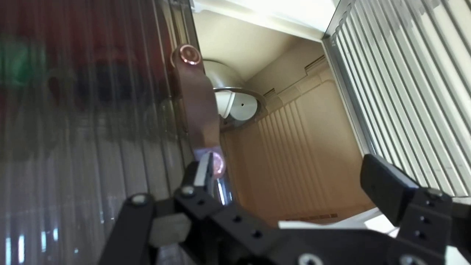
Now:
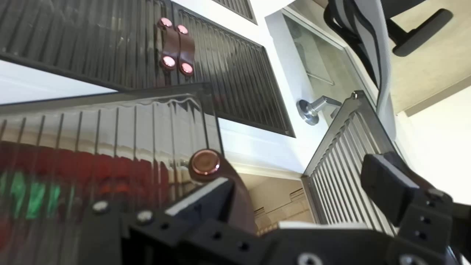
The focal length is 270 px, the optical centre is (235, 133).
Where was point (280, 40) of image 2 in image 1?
out of view
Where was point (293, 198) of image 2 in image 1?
[308, 72]
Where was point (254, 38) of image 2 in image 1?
out of view
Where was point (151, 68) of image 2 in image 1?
out of view
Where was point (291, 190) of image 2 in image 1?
[306, 62]
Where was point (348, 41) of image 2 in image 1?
out of view
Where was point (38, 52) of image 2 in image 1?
out of view
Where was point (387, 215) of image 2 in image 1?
on the gripper
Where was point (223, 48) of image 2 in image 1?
out of view
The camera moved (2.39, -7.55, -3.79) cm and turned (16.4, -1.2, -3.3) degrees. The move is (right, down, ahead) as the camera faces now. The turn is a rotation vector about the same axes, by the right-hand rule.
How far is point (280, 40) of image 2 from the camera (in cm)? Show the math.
In image 1: out of view, so can't triangulate
Depth ≈ 106.6 cm
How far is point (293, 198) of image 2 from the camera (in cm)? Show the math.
In image 1: (308, 72)
Lens distortion: small
With the camera's turn undone = (308, 72) rotated by (-16.4, 1.2, 3.3) degrees = (314, 155)
Parallax in y = 155 - 198 = -43 px
Pixels from centre = 155 - 133 = 22 px
Depth = (focal length × move down - pixels from centre × move ahead) / parallax = (270 × (-7.55) - 22 × (-3.79)) / (-43) = (-2038.5 - (-83.38)) / (-43) = -1955.12 / (-43) = 45.5 cm
